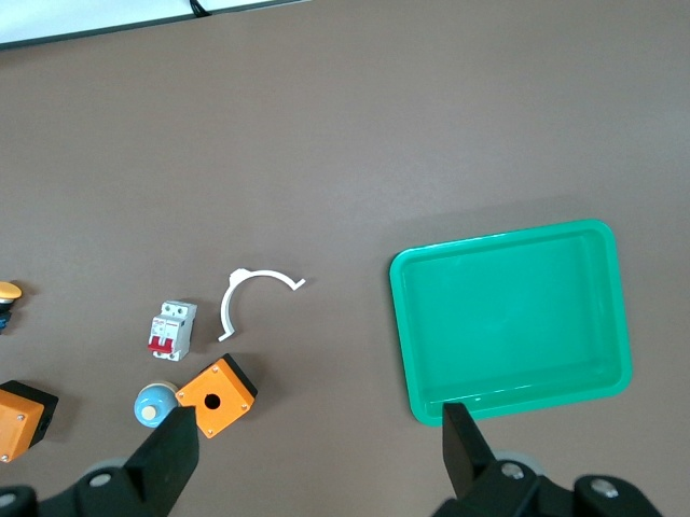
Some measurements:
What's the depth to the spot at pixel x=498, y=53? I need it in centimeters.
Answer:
61.3 centimeters.
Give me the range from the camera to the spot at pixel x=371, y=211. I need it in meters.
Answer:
0.618 meters.
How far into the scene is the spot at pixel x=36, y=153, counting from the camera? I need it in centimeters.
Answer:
60.2 centimeters.
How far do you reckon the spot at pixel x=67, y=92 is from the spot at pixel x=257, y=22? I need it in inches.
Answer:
11.6 inches.
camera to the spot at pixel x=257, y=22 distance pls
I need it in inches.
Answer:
23.7 inches.
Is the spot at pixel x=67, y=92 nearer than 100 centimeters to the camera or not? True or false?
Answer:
True.
